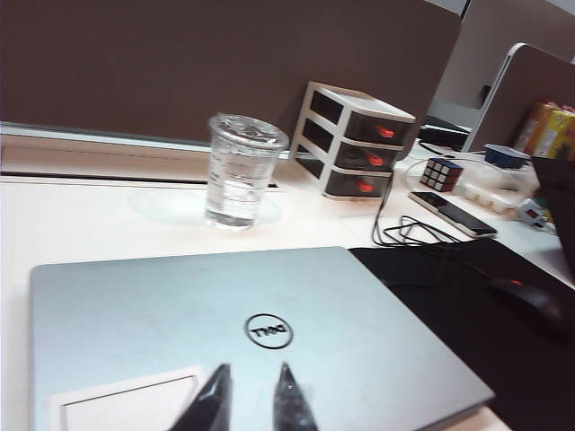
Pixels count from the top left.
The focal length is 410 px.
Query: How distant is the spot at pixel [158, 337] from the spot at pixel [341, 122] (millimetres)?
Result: 460 millimetres
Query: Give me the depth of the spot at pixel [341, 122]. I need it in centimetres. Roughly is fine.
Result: 65 centimetres
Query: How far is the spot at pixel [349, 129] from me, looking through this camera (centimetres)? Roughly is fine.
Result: 64 centimetres
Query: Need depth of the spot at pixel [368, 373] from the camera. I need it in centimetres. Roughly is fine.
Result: 32 centimetres
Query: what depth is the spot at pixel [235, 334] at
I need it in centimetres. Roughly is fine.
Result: 32 centimetres
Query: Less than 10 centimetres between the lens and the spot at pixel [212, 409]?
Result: yep
